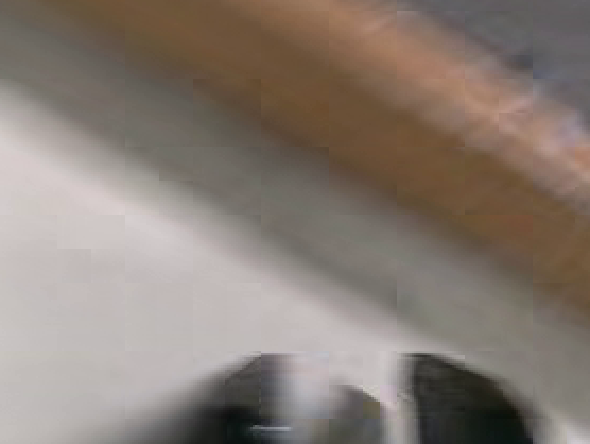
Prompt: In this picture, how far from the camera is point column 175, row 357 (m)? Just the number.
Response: 0.102

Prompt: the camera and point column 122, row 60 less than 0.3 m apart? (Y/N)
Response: Y

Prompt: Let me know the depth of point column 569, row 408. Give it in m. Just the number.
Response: 0.116

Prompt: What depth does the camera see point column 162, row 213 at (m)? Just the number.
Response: 0.112

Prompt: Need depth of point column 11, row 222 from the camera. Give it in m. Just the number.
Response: 0.105

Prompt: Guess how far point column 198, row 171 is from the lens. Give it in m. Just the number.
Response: 0.117

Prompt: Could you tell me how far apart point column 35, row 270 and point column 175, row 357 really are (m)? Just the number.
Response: 0.020

